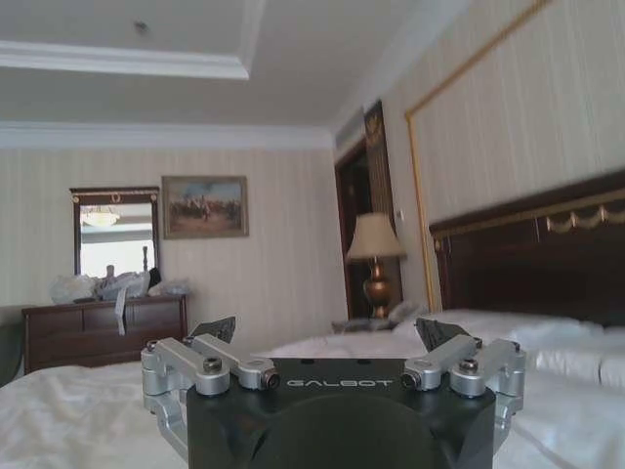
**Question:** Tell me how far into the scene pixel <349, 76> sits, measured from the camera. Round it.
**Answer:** 3.1 m or so.

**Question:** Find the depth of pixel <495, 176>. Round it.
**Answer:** I'd say 1.9 m.

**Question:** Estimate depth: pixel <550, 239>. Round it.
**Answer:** I'd estimate 1.5 m.

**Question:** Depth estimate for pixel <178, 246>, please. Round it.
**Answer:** Its depth is about 3.6 m.

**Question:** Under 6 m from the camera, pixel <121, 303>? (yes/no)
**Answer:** Yes

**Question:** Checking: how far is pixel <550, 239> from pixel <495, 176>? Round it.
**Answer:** Straight line: 0.5 m.

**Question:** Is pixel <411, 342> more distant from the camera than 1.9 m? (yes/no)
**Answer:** No

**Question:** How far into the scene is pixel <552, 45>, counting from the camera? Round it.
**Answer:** Somewhere near 1.5 m.

